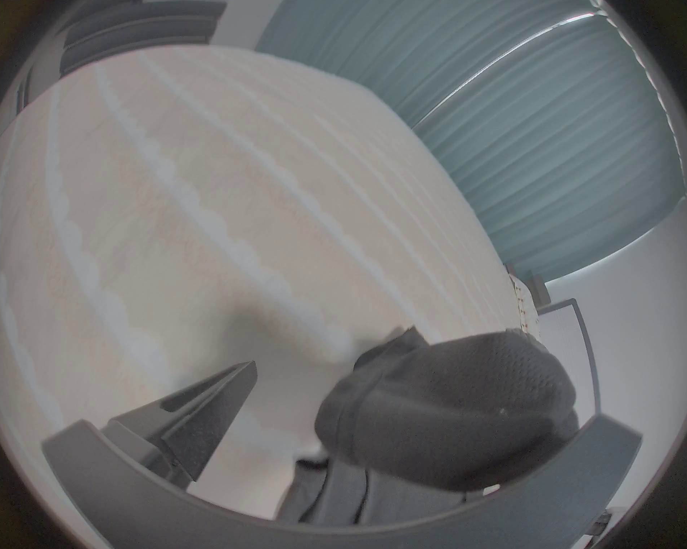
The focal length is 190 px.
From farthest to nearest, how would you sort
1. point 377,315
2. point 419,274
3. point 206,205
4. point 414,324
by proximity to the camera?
point 419,274 → point 414,324 → point 377,315 → point 206,205

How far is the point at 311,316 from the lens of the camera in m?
0.121

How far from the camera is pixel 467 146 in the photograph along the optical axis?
3.097ft

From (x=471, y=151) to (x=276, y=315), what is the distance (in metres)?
1.495

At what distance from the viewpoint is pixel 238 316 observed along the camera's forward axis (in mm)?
95

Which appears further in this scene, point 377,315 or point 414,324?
point 414,324

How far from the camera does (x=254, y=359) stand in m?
0.091

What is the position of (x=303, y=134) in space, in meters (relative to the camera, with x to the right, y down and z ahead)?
(-0.048, -0.170, 0.190)

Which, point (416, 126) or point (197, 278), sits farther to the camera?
point (416, 126)

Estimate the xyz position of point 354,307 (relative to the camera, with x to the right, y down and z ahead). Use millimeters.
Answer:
(8, 25, 144)

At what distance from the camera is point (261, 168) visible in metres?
0.138

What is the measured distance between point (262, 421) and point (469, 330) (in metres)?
0.314

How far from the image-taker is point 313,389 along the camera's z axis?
10.3 centimetres

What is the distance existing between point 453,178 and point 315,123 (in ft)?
4.329

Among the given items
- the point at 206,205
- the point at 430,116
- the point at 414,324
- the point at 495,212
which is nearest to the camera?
the point at 206,205

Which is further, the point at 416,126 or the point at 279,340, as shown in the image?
the point at 416,126

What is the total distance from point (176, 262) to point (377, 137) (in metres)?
0.435

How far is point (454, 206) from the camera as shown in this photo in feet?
1.793

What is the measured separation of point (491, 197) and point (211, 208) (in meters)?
1.588

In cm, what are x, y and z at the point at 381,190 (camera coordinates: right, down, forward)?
(5.2, -11.7, 24.3)

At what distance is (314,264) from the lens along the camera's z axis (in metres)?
0.136

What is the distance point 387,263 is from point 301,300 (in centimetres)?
10.3

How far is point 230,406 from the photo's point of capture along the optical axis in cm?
6.1
